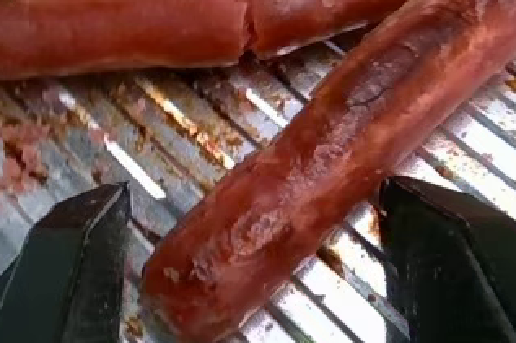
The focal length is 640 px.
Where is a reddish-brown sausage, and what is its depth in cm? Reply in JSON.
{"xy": [222, 264], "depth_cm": 9.0}
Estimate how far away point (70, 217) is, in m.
0.10
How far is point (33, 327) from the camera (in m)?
0.07
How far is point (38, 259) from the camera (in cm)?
8.1
